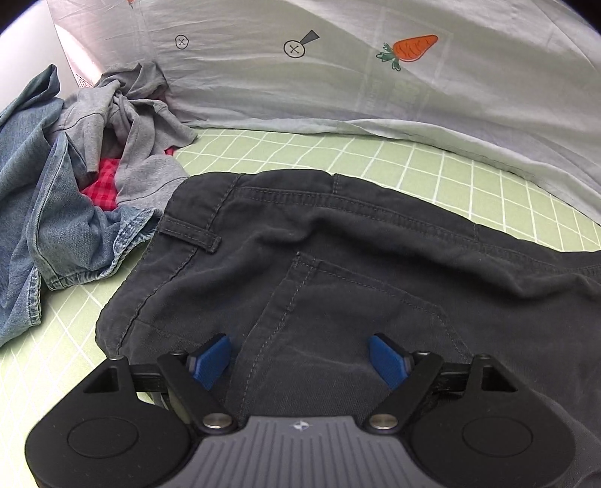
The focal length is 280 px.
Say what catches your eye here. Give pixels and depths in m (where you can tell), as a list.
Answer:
- denim garment (41, 210)
- green checked sheet (338, 154): 0.295 m
- dark trousers (357, 262)

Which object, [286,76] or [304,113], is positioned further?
[304,113]

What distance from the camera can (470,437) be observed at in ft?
0.156

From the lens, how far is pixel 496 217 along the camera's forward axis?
0.708 ft

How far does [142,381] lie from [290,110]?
1.199 ft

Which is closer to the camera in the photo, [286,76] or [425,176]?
[425,176]

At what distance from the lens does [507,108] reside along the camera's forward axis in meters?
0.206

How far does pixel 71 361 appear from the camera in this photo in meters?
0.183

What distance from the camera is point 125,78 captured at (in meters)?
0.346

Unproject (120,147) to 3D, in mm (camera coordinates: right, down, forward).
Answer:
(-269, -191, 325)

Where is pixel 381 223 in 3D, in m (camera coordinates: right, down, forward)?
(0.052, -0.033, 0.173)

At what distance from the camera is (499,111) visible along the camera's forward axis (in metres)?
0.214

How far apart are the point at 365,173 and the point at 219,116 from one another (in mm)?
266

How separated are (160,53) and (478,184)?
0.503 metres

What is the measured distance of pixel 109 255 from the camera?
8.86 inches

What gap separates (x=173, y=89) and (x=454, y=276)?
19.38 inches

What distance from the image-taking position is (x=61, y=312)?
8.54 inches

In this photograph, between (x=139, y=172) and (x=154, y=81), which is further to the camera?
(x=154, y=81)
